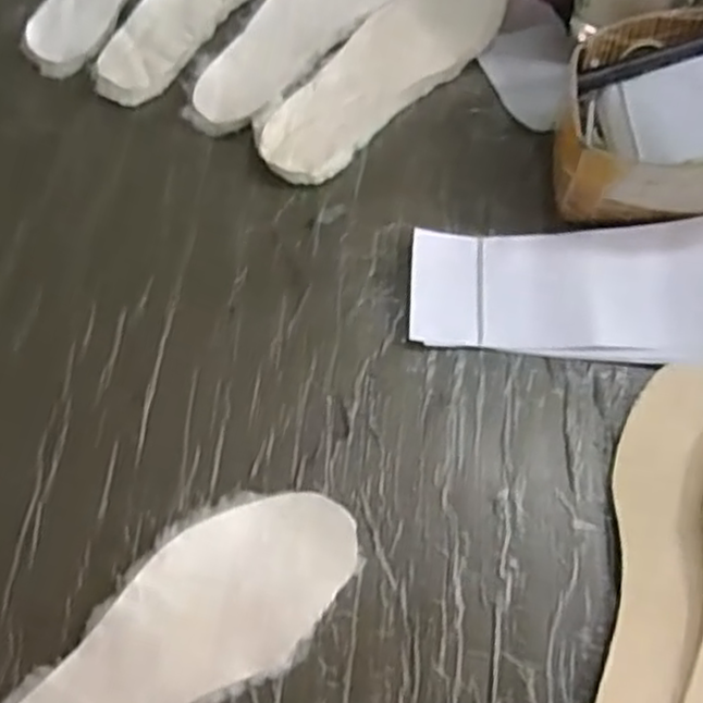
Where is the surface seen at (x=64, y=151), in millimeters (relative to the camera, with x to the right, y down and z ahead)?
(-245, -171, 659)

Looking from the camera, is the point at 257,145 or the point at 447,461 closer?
the point at 447,461

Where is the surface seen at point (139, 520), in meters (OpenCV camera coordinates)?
(-0.143, 0.114, 0.528)

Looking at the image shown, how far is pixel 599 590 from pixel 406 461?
0.14 m

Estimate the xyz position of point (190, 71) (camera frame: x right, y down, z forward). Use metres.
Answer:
(-0.138, -0.240, 0.666)

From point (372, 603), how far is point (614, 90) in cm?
40.1

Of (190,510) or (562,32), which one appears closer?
(190,510)

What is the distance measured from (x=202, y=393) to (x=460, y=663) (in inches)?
9.80

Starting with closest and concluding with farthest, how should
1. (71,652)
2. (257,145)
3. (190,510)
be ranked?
1. (71,652)
2. (190,510)
3. (257,145)

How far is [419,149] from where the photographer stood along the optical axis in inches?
25.27

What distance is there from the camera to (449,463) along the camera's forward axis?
54.2 cm

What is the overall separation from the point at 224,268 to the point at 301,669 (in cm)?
29.5

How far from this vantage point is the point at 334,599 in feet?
1.61

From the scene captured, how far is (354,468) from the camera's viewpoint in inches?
21.31

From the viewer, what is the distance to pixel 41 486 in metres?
0.54

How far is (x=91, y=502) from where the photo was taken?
534mm

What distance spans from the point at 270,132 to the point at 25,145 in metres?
0.22

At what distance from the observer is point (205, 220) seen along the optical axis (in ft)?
2.05

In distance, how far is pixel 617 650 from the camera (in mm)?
481

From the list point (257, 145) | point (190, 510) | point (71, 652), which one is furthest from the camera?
point (257, 145)

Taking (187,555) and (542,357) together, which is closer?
(187,555)

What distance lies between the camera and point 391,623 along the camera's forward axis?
1.640 ft

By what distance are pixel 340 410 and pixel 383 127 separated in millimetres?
244
